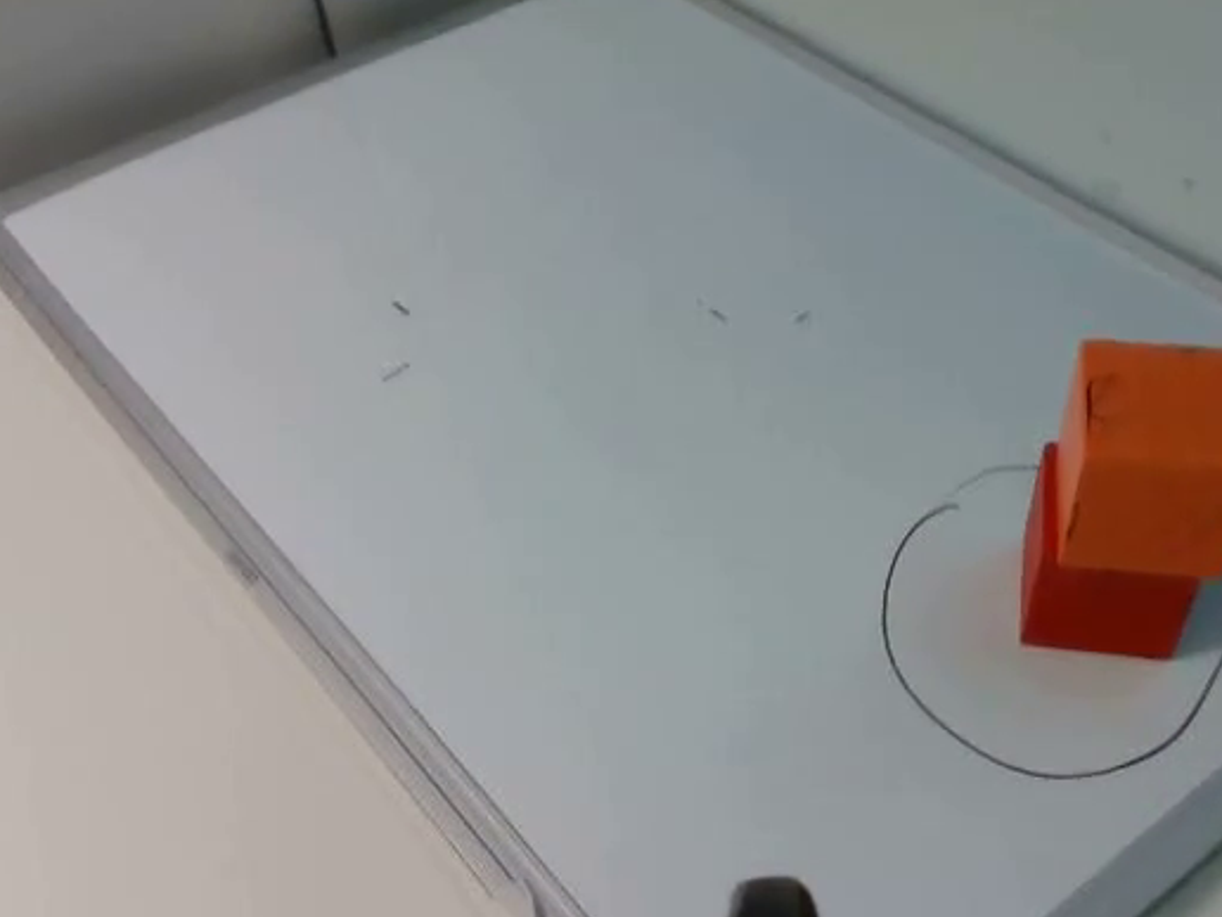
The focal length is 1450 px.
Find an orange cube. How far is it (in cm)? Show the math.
Location: (1159, 460)
Endpoints: (1152, 571), (1167, 346)
Size in pixels = sqrt((1167 - 1152)**2 + (571 - 346)**2) = 225 px
Actual size ~ 6.8 cm
Depth = focal length * actual size / size in pixels = 1450 * 6.8 / 225 = 43.8 cm
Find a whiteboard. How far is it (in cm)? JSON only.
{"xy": [579, 335], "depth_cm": 61.3}
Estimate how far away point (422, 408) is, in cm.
58.7
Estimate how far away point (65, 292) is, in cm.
64.8
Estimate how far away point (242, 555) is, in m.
0.540
